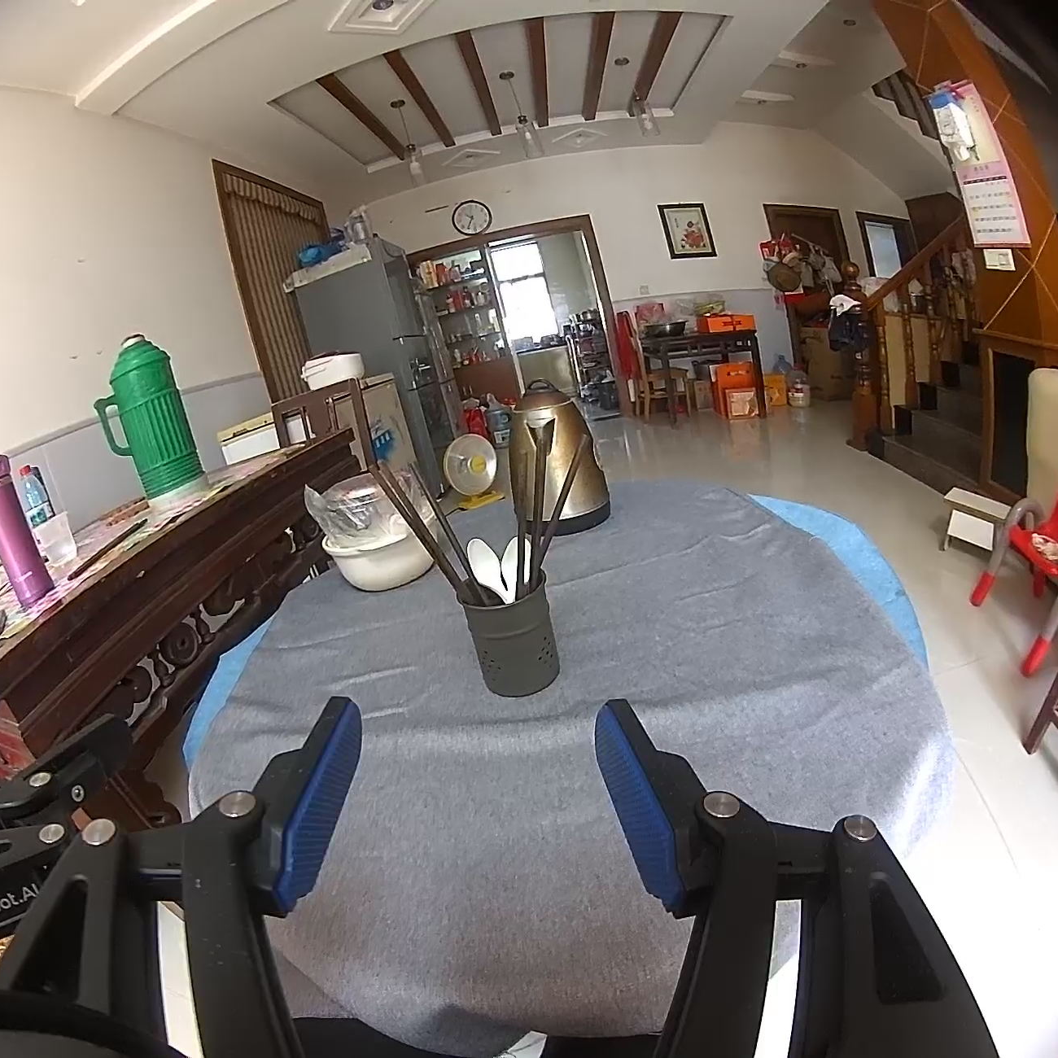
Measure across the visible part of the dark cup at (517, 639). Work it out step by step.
Physical span ≈ 7.0 cm
Edges: (476, 652), (553, 629)
Span in the image = sqrt((553 - 476)^2 + (652 - 629)^2) = 80 px
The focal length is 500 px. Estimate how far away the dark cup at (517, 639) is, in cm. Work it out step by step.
Distance = focal length * physical span / span in the image = 500 * 7.0 / 80 = 43.8 cm
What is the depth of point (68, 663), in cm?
40.3
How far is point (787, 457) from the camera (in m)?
2.545
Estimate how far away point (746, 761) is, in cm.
30.8
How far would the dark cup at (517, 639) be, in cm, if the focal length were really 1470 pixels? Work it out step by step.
Distance = focal length * physical span / span in the image = 1470 * 7.0 / 80 = 128.6 cm
